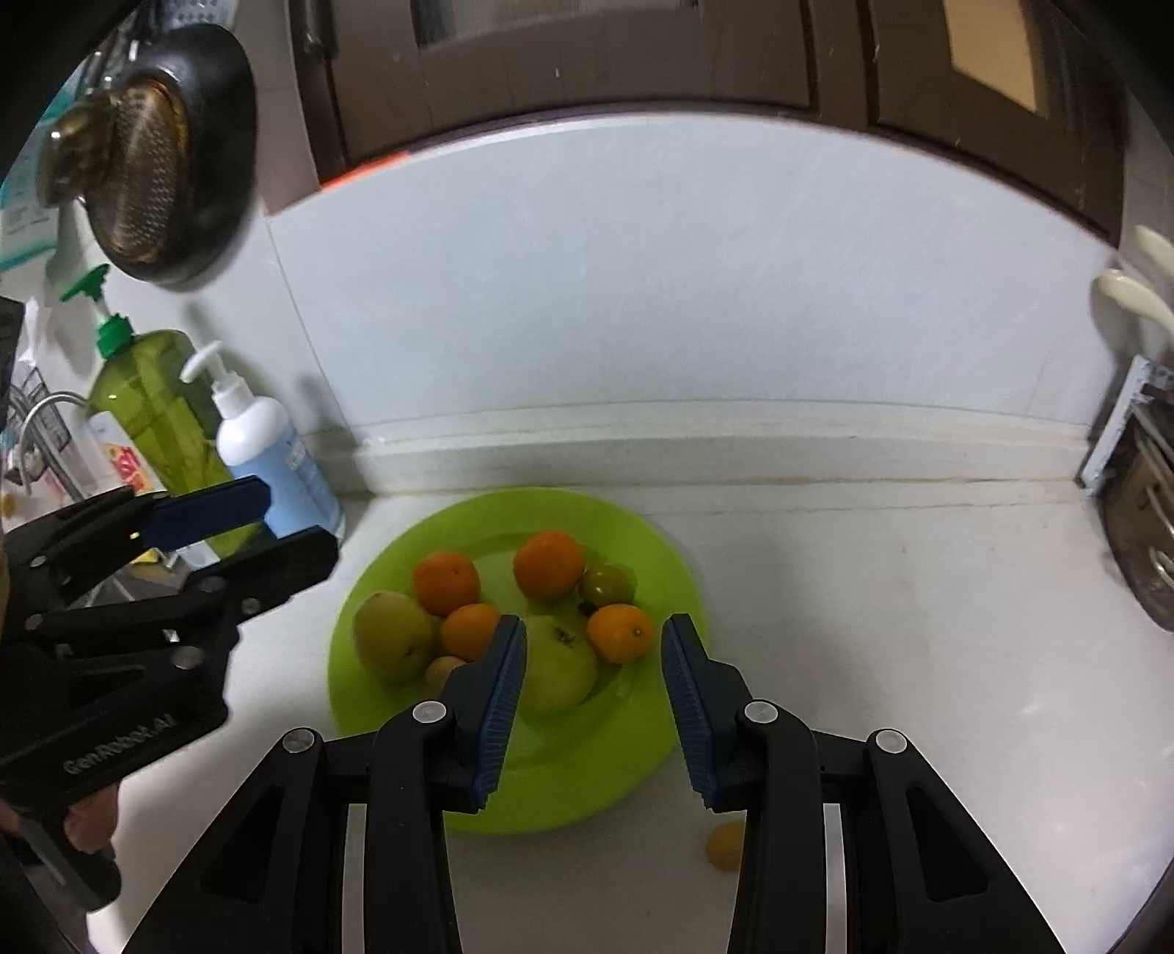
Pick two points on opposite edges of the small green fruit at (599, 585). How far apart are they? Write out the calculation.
Actual size ≈ 3.2 cm
Endpoints: (578, 585), (635, 585)
Apparent size = 635 - 578 = 57 px
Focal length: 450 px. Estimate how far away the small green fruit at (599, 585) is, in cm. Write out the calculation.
Depth = focal length * actual size / apparent size = 450 * 3.2 / 57 = 25.3 cm
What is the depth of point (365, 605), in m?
0.22
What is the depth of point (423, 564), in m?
0.25
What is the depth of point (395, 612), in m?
0.22
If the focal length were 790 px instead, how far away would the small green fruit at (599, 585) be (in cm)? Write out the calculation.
Depth = focal length * actual size / apparent size = 790 * 3.2 / 57 = 44.4 cm
